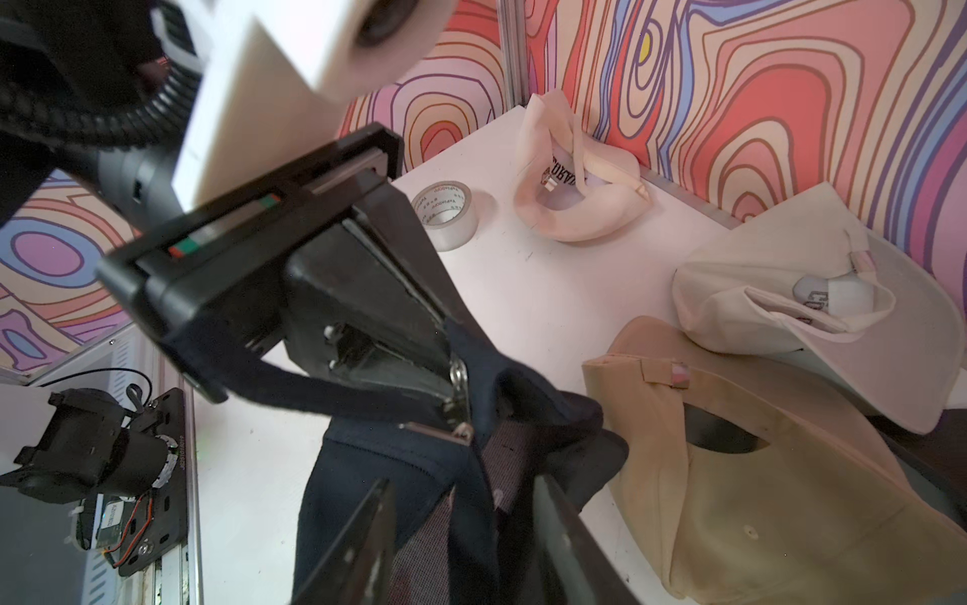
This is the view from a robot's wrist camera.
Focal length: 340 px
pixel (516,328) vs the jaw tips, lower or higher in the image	higher
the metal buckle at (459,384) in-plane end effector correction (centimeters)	left: 0.3, up: 2.5
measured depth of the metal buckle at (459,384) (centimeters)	9.6
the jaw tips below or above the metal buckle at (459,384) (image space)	below
